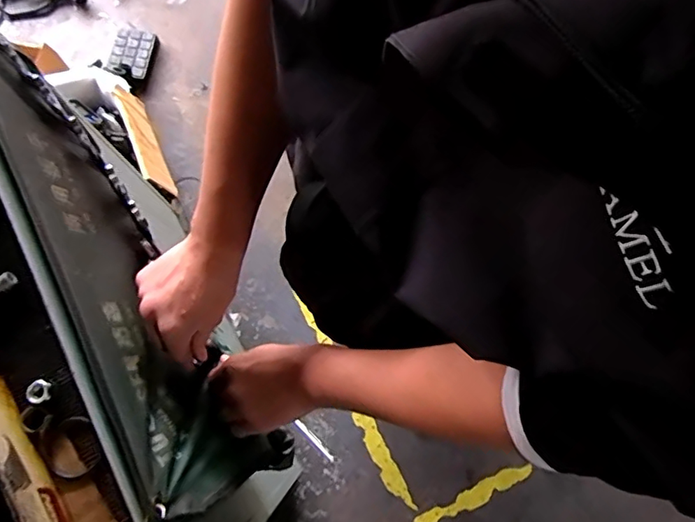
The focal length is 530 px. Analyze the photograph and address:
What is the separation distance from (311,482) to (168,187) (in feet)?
2.737

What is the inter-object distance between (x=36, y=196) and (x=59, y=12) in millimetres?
1544

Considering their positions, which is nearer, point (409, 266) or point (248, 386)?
point (409, 266)

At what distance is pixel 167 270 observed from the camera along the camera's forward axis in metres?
0.477

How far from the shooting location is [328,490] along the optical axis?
131.3 centimetres

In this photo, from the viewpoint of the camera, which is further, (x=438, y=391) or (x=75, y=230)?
(x=75, y=230)

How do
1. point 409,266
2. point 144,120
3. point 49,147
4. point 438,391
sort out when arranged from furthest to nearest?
point 144,120
point 49,147
point 438,391
point 409,266

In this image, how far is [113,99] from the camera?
133.1 centimetres

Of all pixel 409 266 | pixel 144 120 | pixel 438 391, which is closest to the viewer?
pixel 409 266

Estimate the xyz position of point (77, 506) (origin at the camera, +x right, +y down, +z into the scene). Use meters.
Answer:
(-0.203, 0.185, 0.400)

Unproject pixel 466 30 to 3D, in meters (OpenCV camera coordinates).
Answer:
(0.035, -0.068, 0.157)

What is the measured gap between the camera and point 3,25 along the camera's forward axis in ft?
5.204

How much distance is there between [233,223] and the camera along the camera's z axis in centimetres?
46.6

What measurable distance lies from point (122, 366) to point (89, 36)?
5.171ft

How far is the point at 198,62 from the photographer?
1628mm

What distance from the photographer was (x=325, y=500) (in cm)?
130.6

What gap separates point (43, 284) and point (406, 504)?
44.12 inches

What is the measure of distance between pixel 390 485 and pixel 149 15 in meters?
1.538

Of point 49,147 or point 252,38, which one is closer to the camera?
point 252,38

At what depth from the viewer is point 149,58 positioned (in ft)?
5.205

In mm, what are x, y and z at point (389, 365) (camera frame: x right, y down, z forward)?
(34, 83, 421)

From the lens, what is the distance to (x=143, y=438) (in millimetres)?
433

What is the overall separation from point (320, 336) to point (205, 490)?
0.968m
